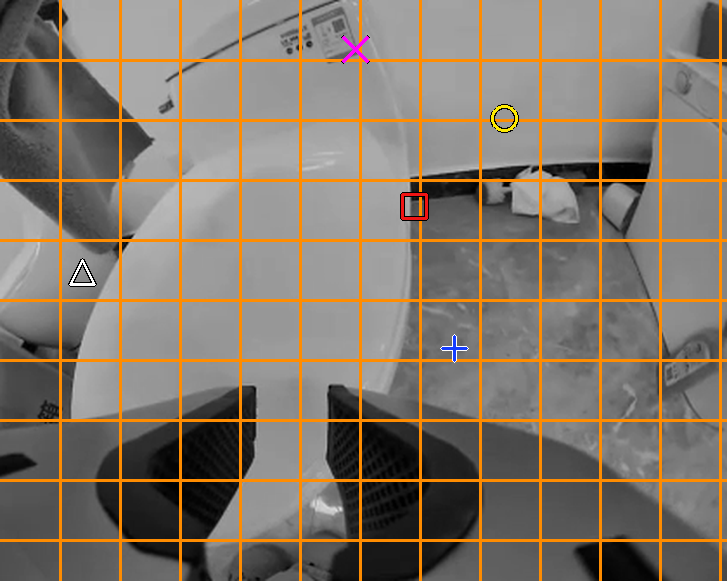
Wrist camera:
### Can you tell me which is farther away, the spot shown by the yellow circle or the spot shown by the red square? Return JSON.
{"estimate": "spot shown by the red square"}

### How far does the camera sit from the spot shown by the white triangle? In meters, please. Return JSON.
{"estimate_m": 0.665}

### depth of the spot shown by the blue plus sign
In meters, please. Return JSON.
{"estimate_m": 0.579}

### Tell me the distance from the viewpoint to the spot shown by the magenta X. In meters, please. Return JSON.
{"estimate_m": 0.276}

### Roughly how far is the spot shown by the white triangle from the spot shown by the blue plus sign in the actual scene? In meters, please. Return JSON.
{"estimate_m": 1.328}

